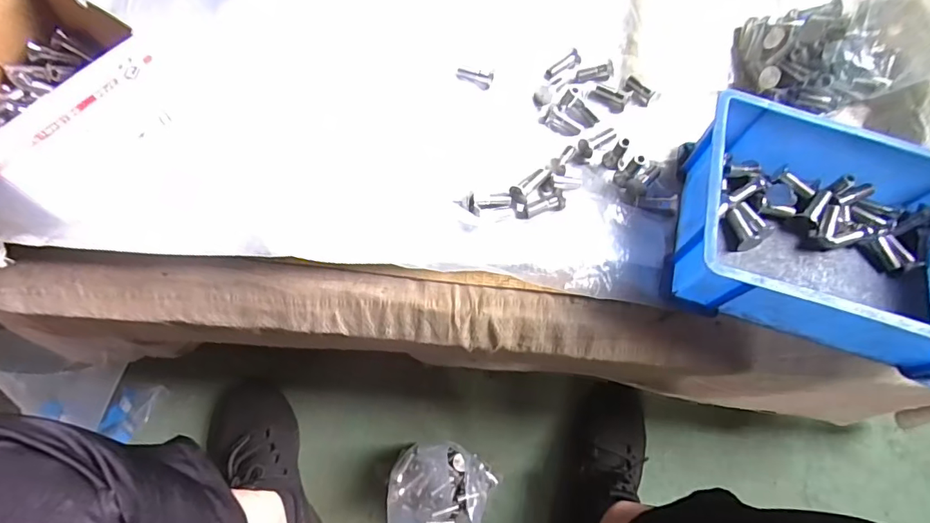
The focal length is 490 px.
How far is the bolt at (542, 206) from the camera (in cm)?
41.0
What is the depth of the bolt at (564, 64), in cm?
47.4
